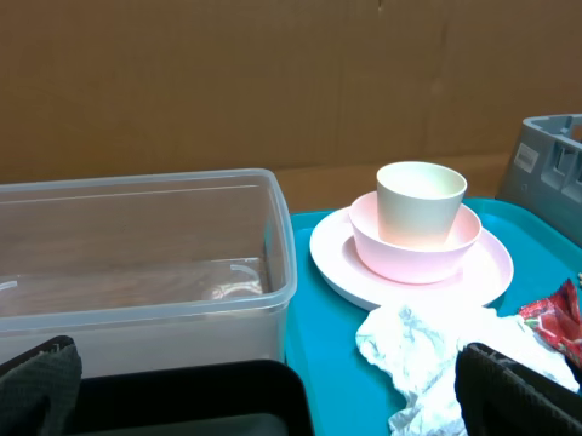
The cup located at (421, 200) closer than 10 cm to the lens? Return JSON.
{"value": false}

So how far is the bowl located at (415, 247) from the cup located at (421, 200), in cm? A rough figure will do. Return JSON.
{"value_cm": 5}

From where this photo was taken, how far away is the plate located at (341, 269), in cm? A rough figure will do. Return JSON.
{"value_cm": 37}

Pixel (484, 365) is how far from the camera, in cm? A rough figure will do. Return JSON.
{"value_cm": 9}

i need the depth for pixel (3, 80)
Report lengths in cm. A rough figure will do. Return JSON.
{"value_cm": 51}

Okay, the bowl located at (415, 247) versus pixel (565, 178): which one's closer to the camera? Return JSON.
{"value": "bowl located at (415, 247)"}

